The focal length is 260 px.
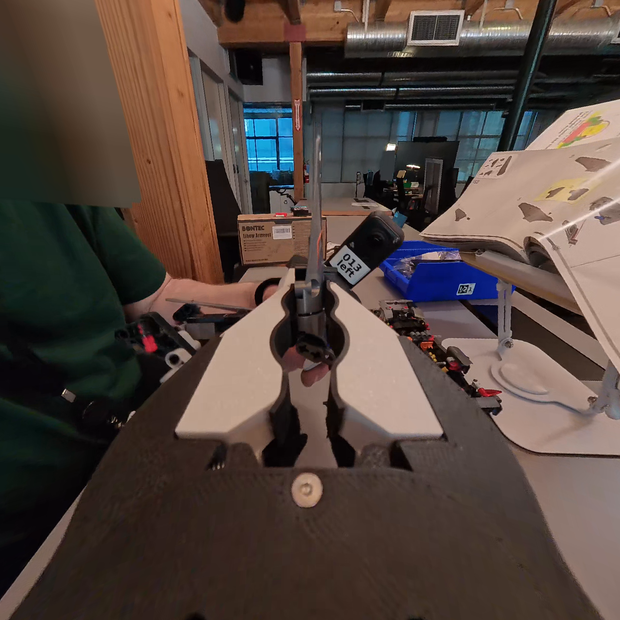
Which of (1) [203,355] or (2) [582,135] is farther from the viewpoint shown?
(2) [582,135]

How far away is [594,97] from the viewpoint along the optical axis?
16.220ft

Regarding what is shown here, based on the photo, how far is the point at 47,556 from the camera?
215 millimetres

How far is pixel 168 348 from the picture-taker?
147 mm

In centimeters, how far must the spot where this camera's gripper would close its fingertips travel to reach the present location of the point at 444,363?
31.9

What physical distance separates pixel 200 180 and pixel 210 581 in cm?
89.9

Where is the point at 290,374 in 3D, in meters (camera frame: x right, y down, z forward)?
(-0.030, 0.101, 0.408)

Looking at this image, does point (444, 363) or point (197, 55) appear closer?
point (444, 363)

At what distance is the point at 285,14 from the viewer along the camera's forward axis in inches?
154.13

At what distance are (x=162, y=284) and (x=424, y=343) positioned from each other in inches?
16.88

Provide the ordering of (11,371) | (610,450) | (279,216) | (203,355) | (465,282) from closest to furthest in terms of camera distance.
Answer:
(203,355), (11,371), (610,450), (465,282), (279,216)

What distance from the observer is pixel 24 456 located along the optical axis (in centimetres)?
23.4

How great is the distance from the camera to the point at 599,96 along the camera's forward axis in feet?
16.080

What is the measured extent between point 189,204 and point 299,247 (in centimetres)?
34.4

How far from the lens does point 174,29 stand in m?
0.625

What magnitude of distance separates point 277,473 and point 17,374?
31.9 cm

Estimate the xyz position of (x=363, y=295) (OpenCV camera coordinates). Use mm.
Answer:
(138, -38, 675)

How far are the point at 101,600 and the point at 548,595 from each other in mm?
66

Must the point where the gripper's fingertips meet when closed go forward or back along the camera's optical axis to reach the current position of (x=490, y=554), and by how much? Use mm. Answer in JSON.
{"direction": "back", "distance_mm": 111}

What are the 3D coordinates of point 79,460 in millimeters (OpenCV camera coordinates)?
(-247, 162, 279)

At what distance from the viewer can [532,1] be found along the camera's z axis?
145.91 inches

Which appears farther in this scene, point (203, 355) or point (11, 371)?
point (11, 371)

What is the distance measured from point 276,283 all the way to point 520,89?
3.634 ft

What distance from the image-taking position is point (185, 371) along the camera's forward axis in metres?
0.079

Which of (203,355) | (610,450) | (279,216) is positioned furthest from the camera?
(279,216)

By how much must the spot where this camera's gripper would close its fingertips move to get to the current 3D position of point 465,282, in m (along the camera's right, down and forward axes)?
(0.367, -0.051, 0.461)

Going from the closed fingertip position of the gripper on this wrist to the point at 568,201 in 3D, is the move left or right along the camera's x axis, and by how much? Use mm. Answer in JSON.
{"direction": "right", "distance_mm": 301}
